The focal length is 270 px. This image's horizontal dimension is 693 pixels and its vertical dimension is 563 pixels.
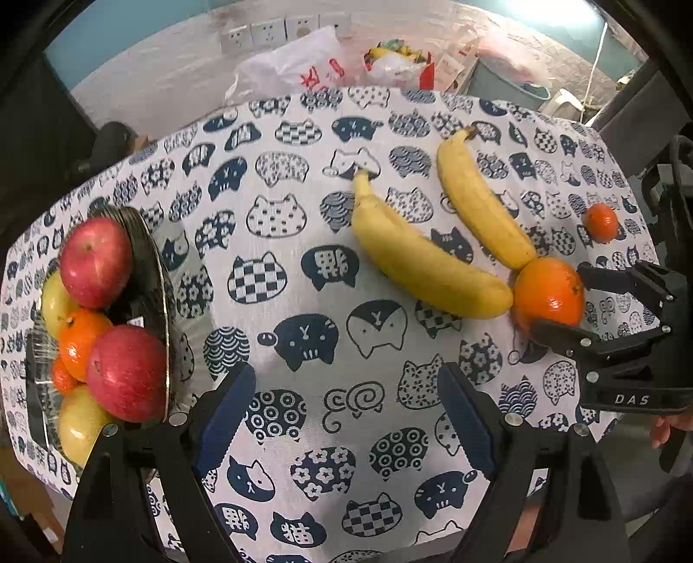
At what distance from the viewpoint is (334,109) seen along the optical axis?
0.211 m

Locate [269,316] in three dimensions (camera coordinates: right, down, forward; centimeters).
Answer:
(-4.6, 1.5, 16.0)

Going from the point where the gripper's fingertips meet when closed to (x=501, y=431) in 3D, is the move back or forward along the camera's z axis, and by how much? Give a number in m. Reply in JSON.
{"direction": "back", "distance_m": 0.068}

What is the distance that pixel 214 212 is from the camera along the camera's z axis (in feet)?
0.592

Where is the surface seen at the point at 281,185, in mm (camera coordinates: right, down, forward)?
(-48, -81, 186)

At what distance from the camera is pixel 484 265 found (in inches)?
7.86

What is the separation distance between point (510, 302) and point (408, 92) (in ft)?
0.738

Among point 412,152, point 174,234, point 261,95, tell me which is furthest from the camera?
point 261,95

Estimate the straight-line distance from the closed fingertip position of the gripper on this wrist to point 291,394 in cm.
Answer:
4.6

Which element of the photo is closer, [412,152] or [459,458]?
[459,458]

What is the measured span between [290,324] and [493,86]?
77.8 centimetres

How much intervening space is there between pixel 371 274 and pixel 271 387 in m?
0.100

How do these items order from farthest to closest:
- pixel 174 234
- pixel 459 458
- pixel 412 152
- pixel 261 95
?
pixel 261 95
pixel 412 152
pixel 174 234
pixel 459 458

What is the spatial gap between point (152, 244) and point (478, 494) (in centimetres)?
28.3

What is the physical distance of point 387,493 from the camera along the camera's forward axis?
139 millimetres

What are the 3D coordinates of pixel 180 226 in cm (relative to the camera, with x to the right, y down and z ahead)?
(-14.0, -5.6, 19.0)

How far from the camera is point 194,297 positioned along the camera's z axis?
172 mm

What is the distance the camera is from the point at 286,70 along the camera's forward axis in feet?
1.416

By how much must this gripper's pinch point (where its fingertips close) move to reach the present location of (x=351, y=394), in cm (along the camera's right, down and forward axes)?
(0.4, 2.9, 2.8)

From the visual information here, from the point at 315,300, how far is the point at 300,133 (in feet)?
0.501

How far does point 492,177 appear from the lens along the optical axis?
0.222 meters

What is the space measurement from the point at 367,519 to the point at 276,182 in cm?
25.1

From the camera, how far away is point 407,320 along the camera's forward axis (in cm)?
18.0

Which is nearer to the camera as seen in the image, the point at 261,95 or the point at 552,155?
the point at 552,155

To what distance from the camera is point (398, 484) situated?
142 mm

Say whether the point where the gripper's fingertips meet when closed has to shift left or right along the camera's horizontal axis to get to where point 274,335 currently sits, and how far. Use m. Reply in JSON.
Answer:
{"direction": "left", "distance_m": 0.043}
